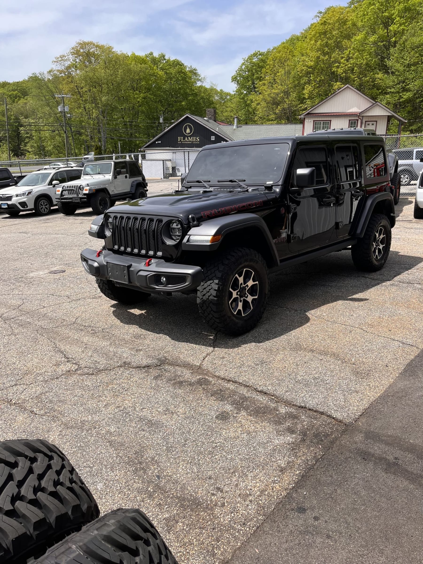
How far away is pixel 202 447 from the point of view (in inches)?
110

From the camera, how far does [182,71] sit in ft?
240

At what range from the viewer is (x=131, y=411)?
3232 millimetres

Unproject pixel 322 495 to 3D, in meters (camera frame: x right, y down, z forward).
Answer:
(0.58, 1.12, 2.35)

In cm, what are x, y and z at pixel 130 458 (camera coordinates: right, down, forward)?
(-49, 107, 272)

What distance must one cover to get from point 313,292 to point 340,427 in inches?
121

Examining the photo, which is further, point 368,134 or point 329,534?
point 368,134

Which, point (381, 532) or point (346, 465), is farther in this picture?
point (346, 465)

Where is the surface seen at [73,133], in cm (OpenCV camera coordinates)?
(-2202, -2379, 7181)

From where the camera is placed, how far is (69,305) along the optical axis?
18.9 feet

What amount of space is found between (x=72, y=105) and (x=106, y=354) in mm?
71140

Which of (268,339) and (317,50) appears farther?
(317,50)

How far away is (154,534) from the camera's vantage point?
134 cm

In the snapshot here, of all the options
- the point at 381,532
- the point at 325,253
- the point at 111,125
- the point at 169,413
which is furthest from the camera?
the point at 111,125

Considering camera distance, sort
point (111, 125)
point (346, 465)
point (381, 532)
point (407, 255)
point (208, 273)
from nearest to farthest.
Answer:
point (381, 532)
point (346, 465)
point (208, 273)
point (407, 255)
point (111, 125)

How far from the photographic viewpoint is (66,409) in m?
3.29

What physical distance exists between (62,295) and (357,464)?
4.77m

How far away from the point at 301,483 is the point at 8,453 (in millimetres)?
1637

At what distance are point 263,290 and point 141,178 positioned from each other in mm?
14239

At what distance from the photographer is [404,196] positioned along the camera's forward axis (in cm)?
1692

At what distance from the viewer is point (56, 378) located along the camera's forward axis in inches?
149

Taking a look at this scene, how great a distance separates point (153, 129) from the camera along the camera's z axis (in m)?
71.4

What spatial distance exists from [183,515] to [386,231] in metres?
5.51
